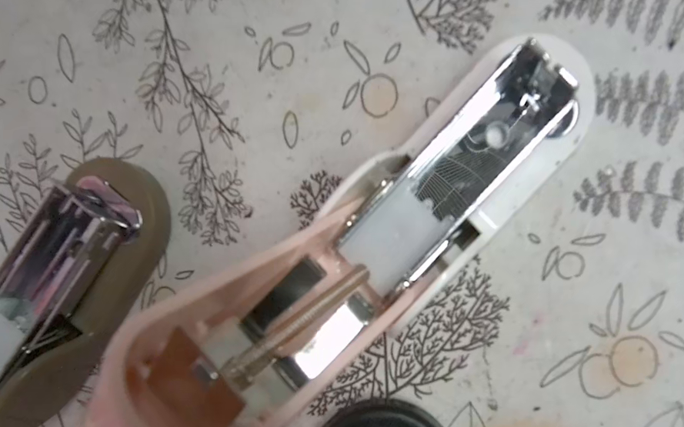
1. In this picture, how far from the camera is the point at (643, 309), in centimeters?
10.9 cm
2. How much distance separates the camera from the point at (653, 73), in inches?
4.5 in
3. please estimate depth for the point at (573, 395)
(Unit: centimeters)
11.0 cm
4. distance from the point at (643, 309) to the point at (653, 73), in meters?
0.048 m
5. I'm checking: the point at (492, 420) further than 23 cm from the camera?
no
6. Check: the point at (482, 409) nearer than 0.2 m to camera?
yes
